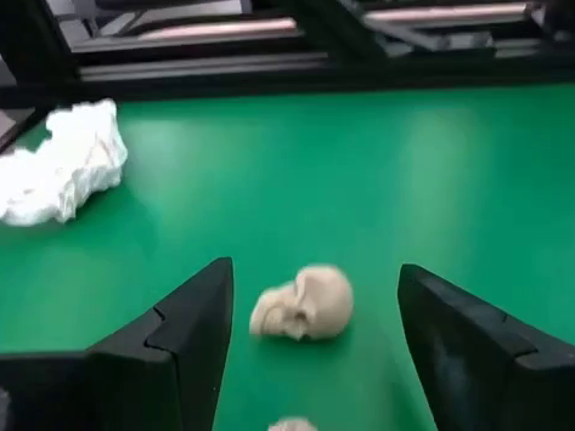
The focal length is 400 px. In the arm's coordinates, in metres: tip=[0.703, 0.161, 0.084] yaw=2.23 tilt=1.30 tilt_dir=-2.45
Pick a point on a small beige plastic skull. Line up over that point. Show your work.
Small beige plastic skull: pixel (304, 302)
Where the gripper would land: (325, 333)
Gap right in the picture ≈ -0.006 m
Gap up in the picture ≈ 0.006 m
Picture right, in the arm's axes = (cos(yaw), sin(yaw)) = (cos(2.23), sin(2.23)) = (-0.612, 0.790)
Picture up, in the arm's axes = (-sin(yaw), cos(yaw)) = (-0.790, -0.612)
Move = gap right × picture right + gap up × picture up = -0.006 × (-0.612, 0.790) + 0.006 × (-0.790, -0.612) = (-0.001, -0.008) m
Goal = tip + move = (0.703, 0.161) + (-0.001, -0.008) = (0.702, 0.153) m
Length of the move = √((-0.001)² + (-0.008)²) = 0.008 m
Already lined up (within 0.02 m)? 0.008 < 0.02, so yes
